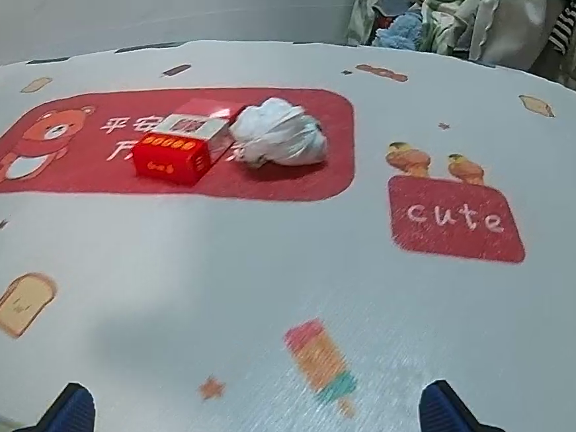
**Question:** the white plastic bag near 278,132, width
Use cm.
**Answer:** 6.3 cm

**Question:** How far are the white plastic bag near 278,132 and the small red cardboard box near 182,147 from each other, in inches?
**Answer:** 2.7 in

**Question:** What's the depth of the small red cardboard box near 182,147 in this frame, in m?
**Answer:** 0.278 m

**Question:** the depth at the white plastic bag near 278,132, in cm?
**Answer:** 26.4 cm

